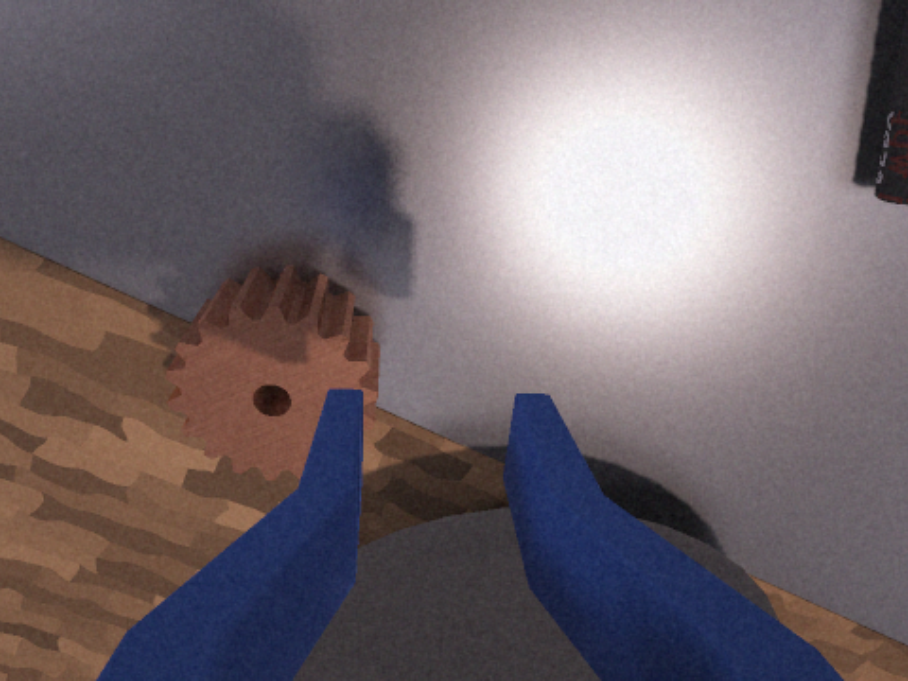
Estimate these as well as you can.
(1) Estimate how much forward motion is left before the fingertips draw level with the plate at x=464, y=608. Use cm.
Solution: 5.1 cm.
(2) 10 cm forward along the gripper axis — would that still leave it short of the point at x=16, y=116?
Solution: No.
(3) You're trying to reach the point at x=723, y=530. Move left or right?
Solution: Right.
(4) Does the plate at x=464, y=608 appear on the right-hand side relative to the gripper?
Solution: Yes.
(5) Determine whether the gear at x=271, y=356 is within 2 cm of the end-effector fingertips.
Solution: No.
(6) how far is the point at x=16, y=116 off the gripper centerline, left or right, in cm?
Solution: 9.6 cm left.
